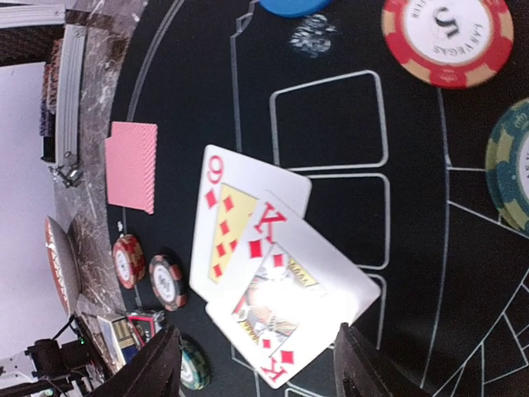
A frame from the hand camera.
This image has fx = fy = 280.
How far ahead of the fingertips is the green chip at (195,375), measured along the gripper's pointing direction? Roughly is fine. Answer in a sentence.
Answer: The forward distance from the fingertips along the tool axis to the green chip at (195,375) is 35 mm.
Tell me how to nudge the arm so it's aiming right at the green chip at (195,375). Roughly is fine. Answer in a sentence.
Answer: To point right at the green chip at (195,375), I need to shift 43 mm left and 94 mm down.
